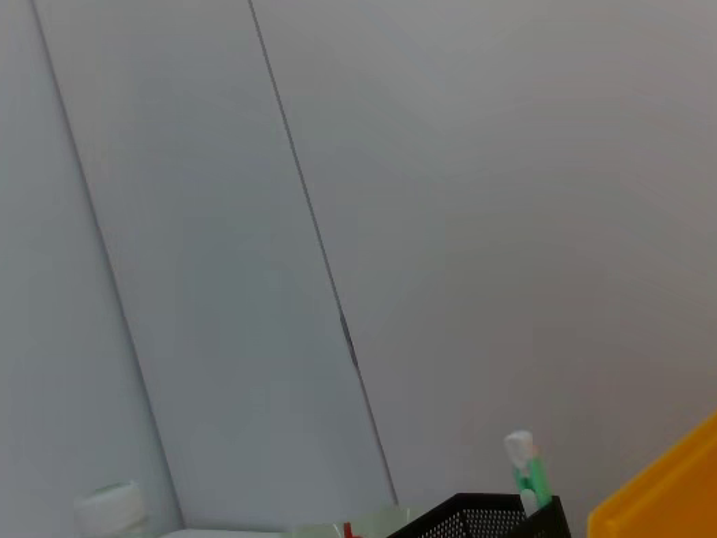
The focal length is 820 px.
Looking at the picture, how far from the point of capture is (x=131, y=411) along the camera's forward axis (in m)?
1.030

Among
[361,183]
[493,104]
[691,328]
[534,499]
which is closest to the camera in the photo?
[534,499]

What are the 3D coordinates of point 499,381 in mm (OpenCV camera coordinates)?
(109, 87, 640)

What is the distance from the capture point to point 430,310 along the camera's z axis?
0.673m

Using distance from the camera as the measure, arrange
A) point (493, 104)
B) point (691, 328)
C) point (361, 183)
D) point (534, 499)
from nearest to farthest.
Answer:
point (534, 499) → point (691, 328) → point (493, 104) → point (361, 183)

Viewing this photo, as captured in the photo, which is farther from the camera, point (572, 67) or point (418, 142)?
point (418, 142)

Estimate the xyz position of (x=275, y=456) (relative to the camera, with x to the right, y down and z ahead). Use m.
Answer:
(-0.087, 0.197, 0.873)

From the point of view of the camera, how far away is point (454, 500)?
0.465 m

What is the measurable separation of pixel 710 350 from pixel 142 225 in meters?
0.651

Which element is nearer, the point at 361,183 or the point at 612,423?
the point at 612,423

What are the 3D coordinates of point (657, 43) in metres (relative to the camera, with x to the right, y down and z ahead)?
(0.182, -0.138, 0.503)

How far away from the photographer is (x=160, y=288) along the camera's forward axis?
0.960 m

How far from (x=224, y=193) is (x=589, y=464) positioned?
440 mm

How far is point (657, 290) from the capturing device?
21.11 inches

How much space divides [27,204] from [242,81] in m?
0.365

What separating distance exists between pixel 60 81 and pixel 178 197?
259 mm

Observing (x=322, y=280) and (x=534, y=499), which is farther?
(x=322, y=280)

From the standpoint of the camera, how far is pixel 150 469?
1034 millimetres

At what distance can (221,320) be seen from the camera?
88.8 cm

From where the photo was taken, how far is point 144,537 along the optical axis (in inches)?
15.89

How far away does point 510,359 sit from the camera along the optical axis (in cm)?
62.9

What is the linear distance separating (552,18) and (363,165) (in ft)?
0.678

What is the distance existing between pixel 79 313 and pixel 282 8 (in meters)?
0.483
